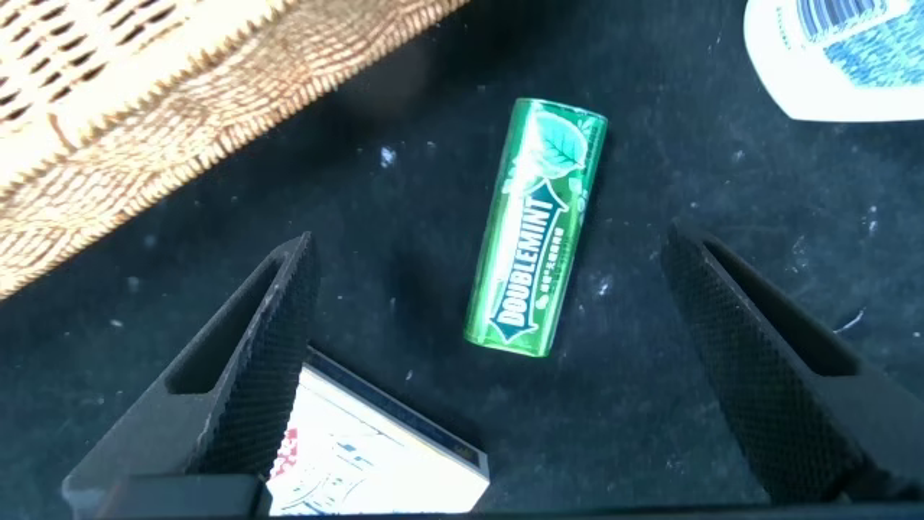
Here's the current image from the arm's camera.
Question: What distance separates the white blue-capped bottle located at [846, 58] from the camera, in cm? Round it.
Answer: 13

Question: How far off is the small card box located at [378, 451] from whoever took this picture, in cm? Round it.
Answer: 16

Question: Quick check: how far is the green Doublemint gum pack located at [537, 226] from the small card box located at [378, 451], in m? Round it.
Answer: 0.09

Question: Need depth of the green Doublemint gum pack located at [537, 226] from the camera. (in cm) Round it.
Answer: 15

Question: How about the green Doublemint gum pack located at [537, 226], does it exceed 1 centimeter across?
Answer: yes

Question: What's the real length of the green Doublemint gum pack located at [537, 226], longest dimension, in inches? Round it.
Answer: 3

